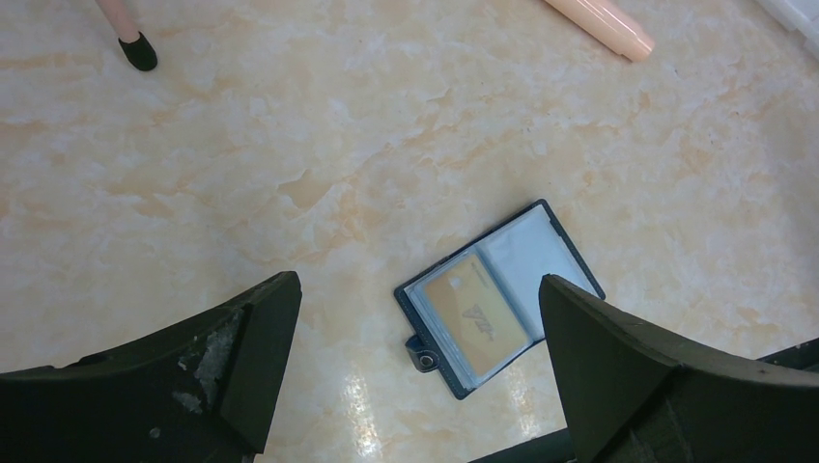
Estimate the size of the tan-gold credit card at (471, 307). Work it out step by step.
True size ≈ 8.5 cm
Opposite edges: (448, 270), (504, 359)
Apparent size = √((504 − 448)² + (359 − 270)²) = 105 px
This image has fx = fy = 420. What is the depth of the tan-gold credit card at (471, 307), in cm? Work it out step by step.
Distance = focal length × true size ÷ apparent size = 420 × 8.5 ÷ 105 = 34.0 cm
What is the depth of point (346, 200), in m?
0.345
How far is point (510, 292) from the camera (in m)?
0.348
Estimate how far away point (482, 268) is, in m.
0.346
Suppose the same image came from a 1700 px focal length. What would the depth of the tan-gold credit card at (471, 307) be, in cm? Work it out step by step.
Distance = focal length × true size ÷ apparent size = 1700 × 8.5 ÷ 105 = 137.6 cm
